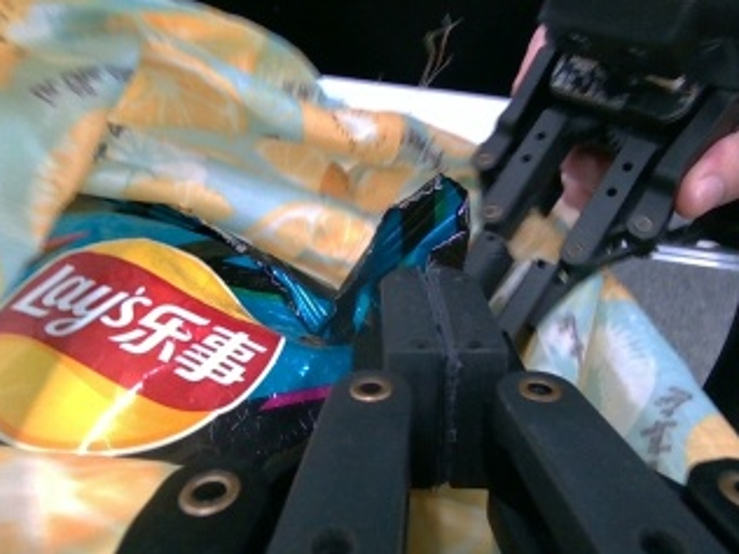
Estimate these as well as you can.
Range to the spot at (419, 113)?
362 mm
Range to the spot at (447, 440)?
84 mm
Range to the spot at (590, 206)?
169 mm
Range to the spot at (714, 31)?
146 mm
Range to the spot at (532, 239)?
191 mm
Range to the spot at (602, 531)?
49 mm
